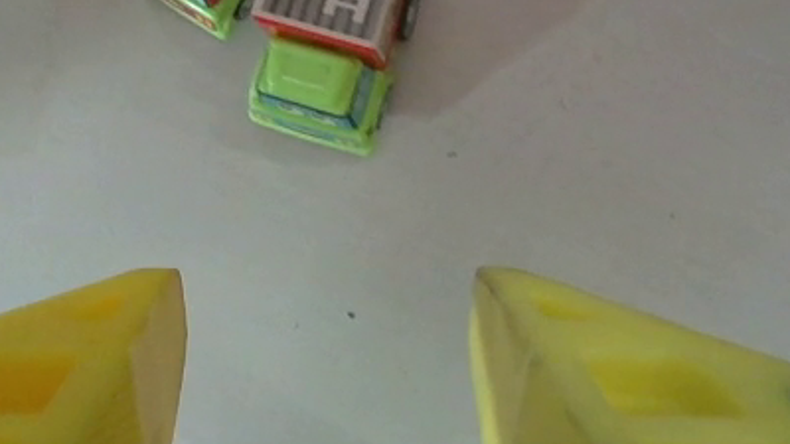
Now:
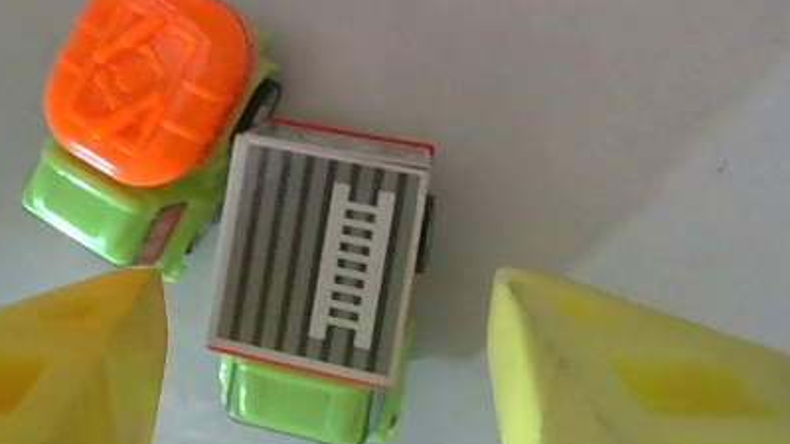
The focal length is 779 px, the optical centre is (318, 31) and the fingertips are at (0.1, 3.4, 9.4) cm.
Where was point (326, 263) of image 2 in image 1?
out of view
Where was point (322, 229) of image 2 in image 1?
out of view
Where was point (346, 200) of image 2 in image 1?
out of view
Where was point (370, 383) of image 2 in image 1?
[359, 46]
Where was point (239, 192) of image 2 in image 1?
out of view
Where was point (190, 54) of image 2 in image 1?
out of view
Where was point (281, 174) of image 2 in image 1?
out of view
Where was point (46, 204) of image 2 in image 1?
out of view
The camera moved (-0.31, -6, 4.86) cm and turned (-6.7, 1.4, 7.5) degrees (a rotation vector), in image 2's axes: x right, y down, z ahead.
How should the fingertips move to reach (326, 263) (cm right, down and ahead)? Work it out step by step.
Match in image 1: out of view, so can't triangulate
Estimated depth ≈ 9.9 cm
Right of the camera = (x - centre x) × depth / focal length = (326 - 318) × 9.9 / 779 = 0.1 cm
Down from the camera = (y - centre y) × depth / focal length = (263 - 31) × 9.9 / 779 = 2.9 cm
Offset = (right, down, depth) - fingertips = (0.1, 2.9, 9.9) - (0.1, 3.4, 9.4) = (0.0, -0.5, 0.5) cm
Between the fingers? maybe
